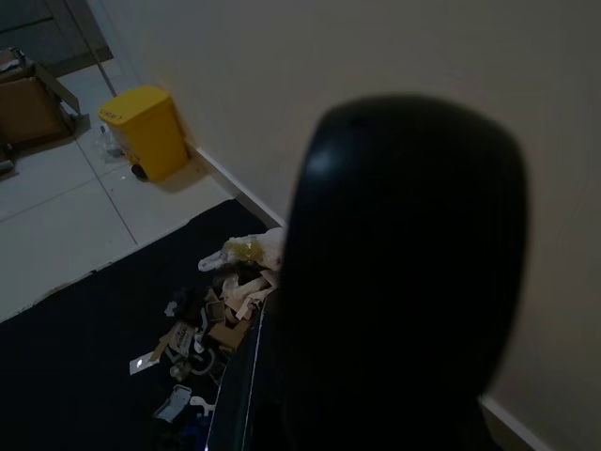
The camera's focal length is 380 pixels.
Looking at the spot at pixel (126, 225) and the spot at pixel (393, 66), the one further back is the spot at pixel (126, 225).
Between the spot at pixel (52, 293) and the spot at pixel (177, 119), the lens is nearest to the spot at pixel (52, 293).
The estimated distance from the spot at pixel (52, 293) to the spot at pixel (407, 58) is 1.2 m.
